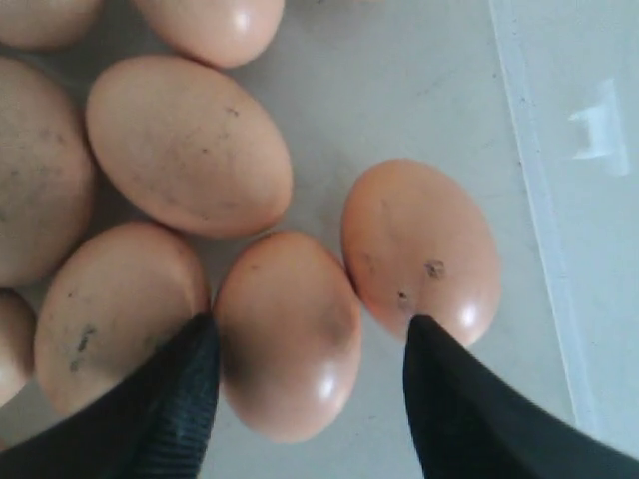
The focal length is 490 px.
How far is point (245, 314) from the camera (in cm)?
12.7
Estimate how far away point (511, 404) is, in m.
0.080
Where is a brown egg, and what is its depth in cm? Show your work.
Position in the image: (290, 334)
Edge pixels: (277, 233), (304, 440)
Span in the image = √((304 - 277)² + (440 - 233)²) = 209 px
True span ≈ 5.5 cm
Distance from the camera = focal length · true span / span in the image = 490 · 5.5 / 209 = 12.9 cm
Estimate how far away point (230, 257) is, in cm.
15.9
